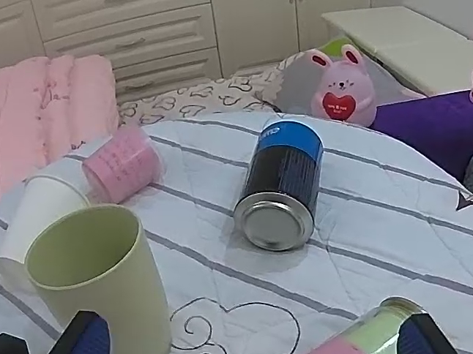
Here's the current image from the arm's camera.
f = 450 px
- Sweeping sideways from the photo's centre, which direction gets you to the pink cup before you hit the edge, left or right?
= left
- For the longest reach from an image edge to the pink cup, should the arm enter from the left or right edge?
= right
